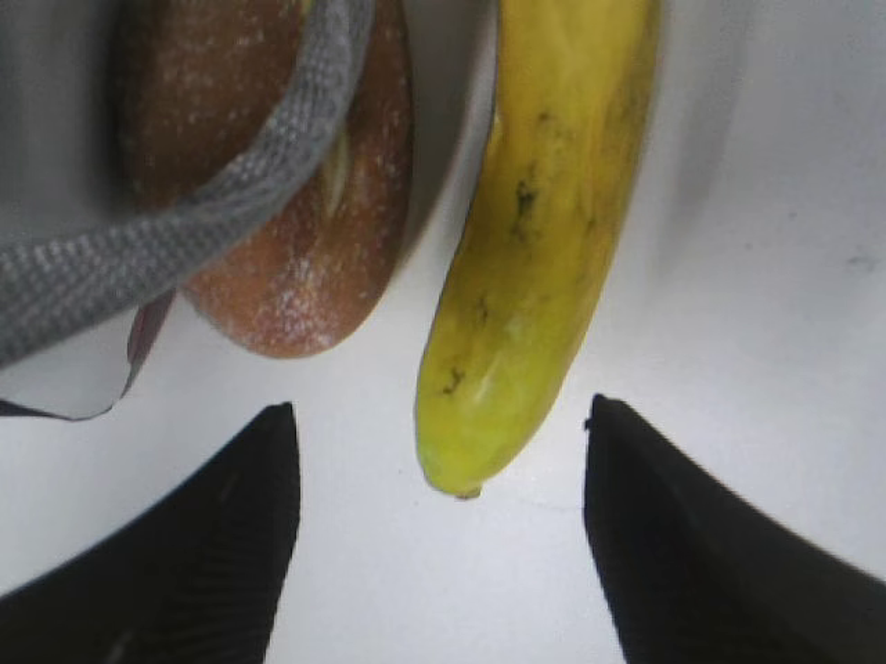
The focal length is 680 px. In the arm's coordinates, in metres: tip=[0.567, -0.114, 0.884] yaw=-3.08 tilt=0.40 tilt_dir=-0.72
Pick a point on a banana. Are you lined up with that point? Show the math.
Banana: pixel (576, 58)
Where the gripper would land: (499, 372)
Error right in the picture ~ 0.018 m
Error up in the picture ~ 0.076 m
Picture right, in the arm's axes = (cos(yaw), sin(yaw)) = (cos(-3.08), sin(-3.08)) = (-0.998, -0.062)
Picture up, in the arm's axes = (-sin(yaw), cos(yaw)) = (0.062, -0.998)
Move = error right * picture right + error up * picture up = 0.018 * (-0.998, -0.062) + 0.076 * (0.062, -0.998) = (-0.013, -0.077) m
Goal = tip + move = (0.567, -0.114) + (-0.013, -0.077) = (0.554, -0.191) m
Length of the move = sqrt((-0.013)**2 + (-0.077)**2) = 0.078 m
Lined up (within 0.02 m)? 0.078 >= 0.02, so no
